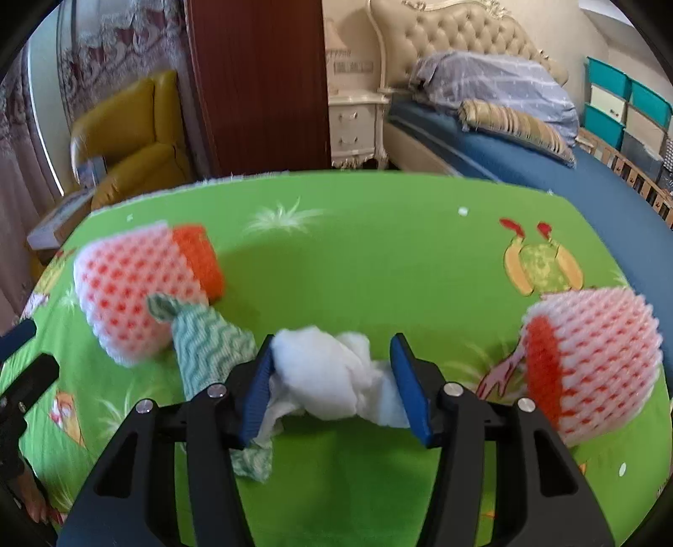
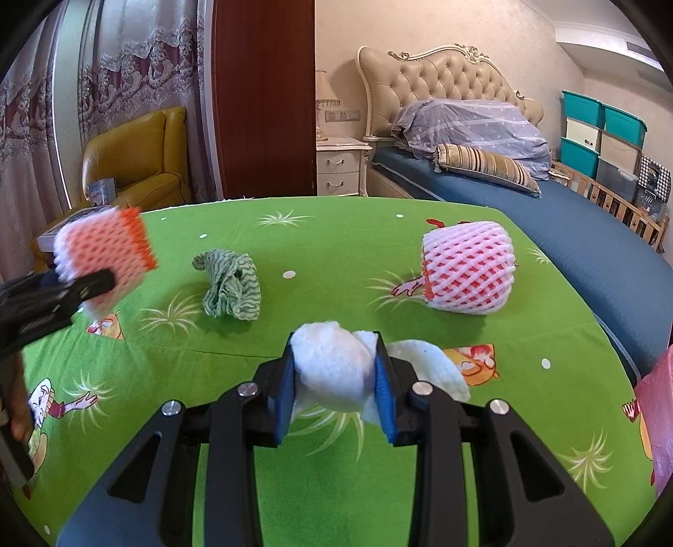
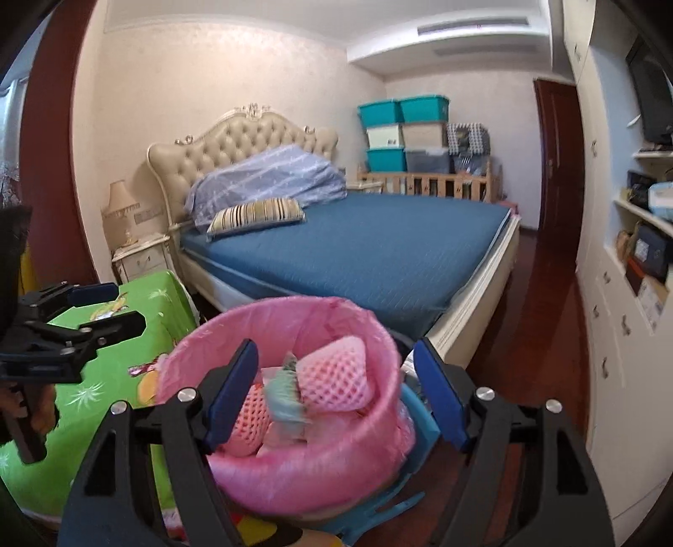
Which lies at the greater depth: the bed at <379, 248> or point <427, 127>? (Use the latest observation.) Point <427, 127>.
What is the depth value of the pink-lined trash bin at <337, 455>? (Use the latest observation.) 12.4 cm.
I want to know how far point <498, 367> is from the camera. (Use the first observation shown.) 12.0 cm.
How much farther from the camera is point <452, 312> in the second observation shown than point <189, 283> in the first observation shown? 7.2 cm.
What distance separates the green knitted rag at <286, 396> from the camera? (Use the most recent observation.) 22.7 cm.
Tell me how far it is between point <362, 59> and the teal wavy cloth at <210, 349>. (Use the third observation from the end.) 184.1 cm.
